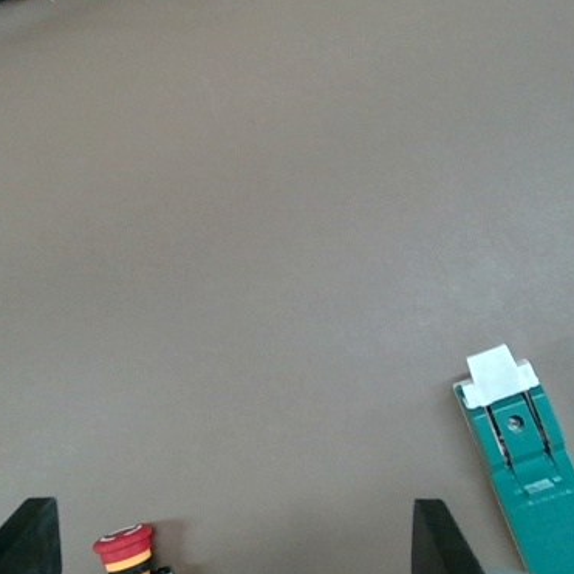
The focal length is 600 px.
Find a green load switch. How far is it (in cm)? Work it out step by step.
Location: (506, 407)
Opposite edges: (494, 485), (568, 455)
Size in pixels = √((568 − 494)² + (485 − 455)²) = 80 px
Real size ≈ 4.3 cm
Distance = focal length × real size ÷ size in pixels = 600 × 4.3 ÷ 80 = 32.2 cm
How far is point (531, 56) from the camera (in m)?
0.385
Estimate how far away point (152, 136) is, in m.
0.440
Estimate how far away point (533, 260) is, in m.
0.370
